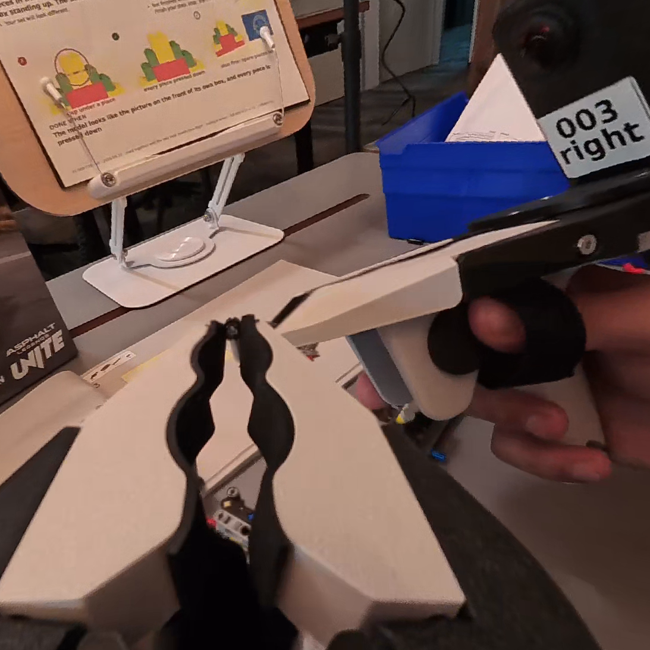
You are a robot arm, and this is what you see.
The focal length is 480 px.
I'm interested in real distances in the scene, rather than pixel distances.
1. How far off is the spot at pixel column 628, row 593 from the spot at pixel column 364, row 482? Tell me briefly.
0.21 m or so.
2. Work out how far the spot at pixel column 332, row 82 is from the spot at pixel column 420, row 634. Tell me briefly.
roughly 5.32 m
3. Figure out whether the spot at pixel column 364, row 482 or the spot at pixel column 628, row 593 is nearer the camera. Answer in a sentence.
The nearer one is the spot at pixel column 364, row 482.
4. What depth would a depth sensor at the camera report for the spot at pixel column 552, row 508? Answer in a sentence.
It's about 0.27 m away.
5. how far is the spot at pixel column 647, row 626 from the spot at pixel column 552, row 508 in real life
Tell me briefly.
Just about 0.06 m.
6. Which one is less deep in the scene, the spot at pixel column 420, row 634 or the spot at pixel column 449, row 505? Answer in a sentence.
I'd say the spot at pixel column 420, row 634.
7. What depth does the camera see the spot at pixel column 332, row 82 at? Answer in a sentence.
That's 4.89 m.
